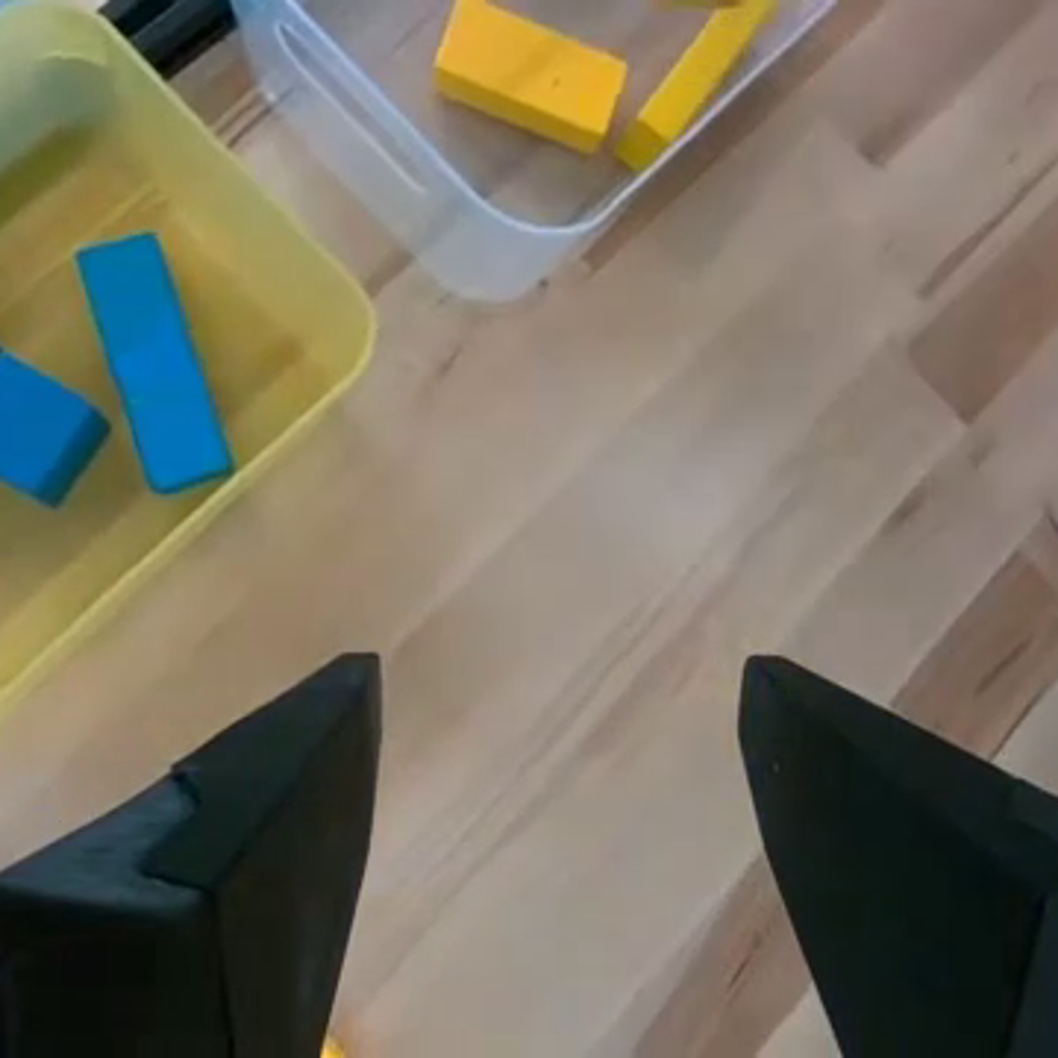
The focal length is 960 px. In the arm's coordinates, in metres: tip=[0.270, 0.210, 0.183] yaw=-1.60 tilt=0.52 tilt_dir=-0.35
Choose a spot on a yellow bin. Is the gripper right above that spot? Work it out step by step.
Yellow bin: at (280, 251)
Spot straight below the gripper: (415, 683)
Error right in the image ≈ -0.043 m
Error up in the image ≈ 0.119 m
Image right, in the arm's axes = (cos(yaw), sin(yaw)) = (cos(-1.60), sin(-1.60)) = (-0.029, -1.000)
Image up, in the arm's axes = (-sin(yaw), cos(yaw)) = (1.000, -0.029)
Move = error right × image right + error up × image up = -0.043 × (-0.029, -1.000) + 0.119 × (1.000, -0.029) = (0.120, 0.040) m
Target = tip + move = (0.270, 0.210) + (0.120, 0.040) = (0.390, 0.250) m
Length of the move = √(0.120² + 0.040²) = 0.126 m
Lined up (within 0.02 m)? 0.126 ≥ 0.02, so no
